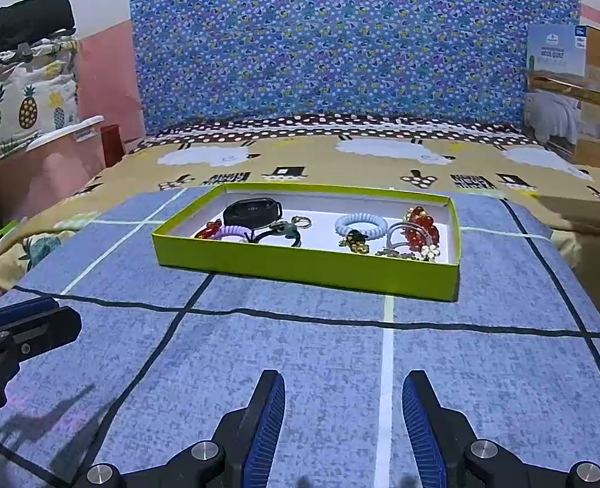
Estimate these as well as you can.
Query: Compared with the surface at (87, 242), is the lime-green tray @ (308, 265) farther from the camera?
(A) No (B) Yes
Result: A
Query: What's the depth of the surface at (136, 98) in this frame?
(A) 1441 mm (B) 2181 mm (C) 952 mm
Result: A
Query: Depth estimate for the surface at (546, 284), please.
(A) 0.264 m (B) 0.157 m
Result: A
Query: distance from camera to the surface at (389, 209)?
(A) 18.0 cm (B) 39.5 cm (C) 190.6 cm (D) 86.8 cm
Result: B
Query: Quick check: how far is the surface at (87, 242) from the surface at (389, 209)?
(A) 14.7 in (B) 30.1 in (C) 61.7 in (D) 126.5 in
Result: A
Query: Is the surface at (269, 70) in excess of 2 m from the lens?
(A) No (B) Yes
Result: A
